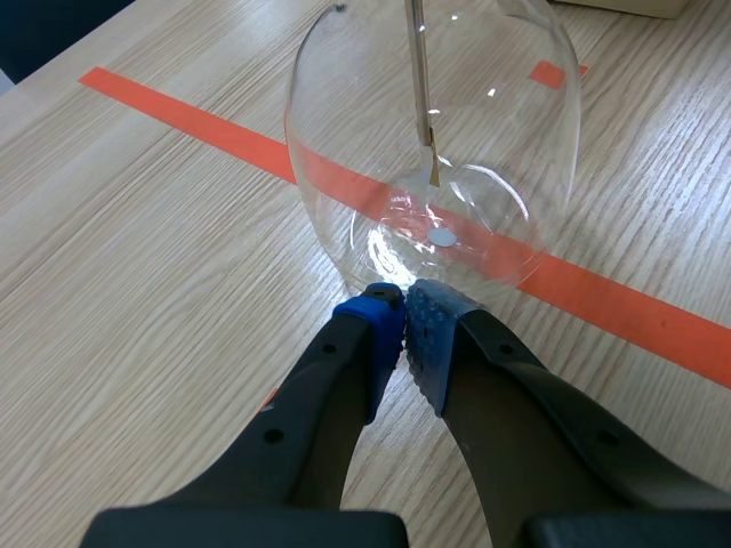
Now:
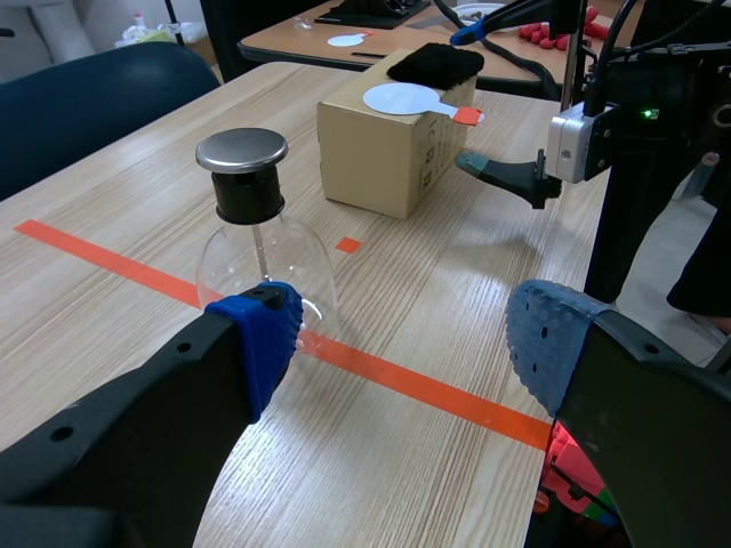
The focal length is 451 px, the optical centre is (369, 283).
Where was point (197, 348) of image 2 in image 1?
on the gripper
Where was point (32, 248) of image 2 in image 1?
[95, 104]
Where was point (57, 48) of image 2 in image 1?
out of view
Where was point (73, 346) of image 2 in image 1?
[131, 246]
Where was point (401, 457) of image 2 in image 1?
out of view
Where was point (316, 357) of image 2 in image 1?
[517, 287]
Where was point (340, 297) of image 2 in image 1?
[555, 169]
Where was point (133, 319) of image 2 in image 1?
[210, 205]
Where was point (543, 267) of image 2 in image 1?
out of view
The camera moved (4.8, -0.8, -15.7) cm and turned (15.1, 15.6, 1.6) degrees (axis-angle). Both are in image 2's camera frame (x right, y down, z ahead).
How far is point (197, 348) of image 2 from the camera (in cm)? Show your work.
Match in image 1: it moves with the camera, so can't triangulate
Estimated depth: about 9.2 cm
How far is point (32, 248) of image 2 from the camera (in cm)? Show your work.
Match in image 1: (95, 104)
Lens distortion: small
With the camera's turn undone = (95, 104) rotated by (-15.1, -15.6, -1.6) degrees = (-85, 217)
Shift in x = -85 - 32 = -117 px
Pixels from centre = -85 - 369 = -454 px
Depth = (focal length * move right - pixels from centre * move ahead) / shift = (451 * 4.8 - (-454) * (-15.7)) / (-117) = (2164.8 - 7127.8) / (-117) = -4963 / (-117) = 42.4 cm
